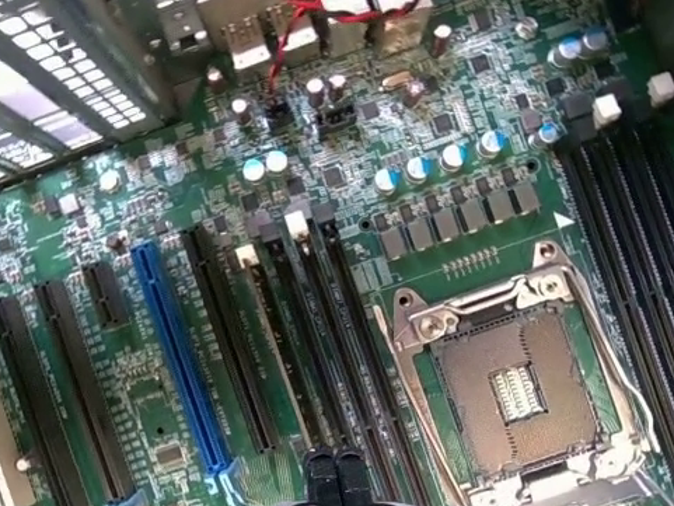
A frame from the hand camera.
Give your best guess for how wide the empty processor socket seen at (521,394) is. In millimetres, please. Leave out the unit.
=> 48
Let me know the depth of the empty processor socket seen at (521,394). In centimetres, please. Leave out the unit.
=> 20.7
